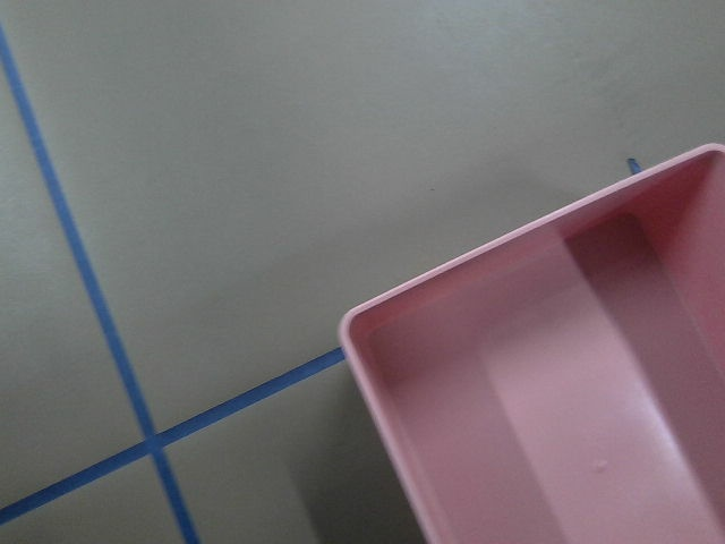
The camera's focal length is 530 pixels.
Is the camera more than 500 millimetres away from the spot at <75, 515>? No.
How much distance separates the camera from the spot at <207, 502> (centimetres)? 36.9 centimetres.
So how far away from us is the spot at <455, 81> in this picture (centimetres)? 40.7 centimetres.
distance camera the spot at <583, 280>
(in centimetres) 38.0 centimetres.
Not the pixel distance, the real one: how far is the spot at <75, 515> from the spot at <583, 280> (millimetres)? 398 millimetres.
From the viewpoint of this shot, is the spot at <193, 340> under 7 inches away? No.
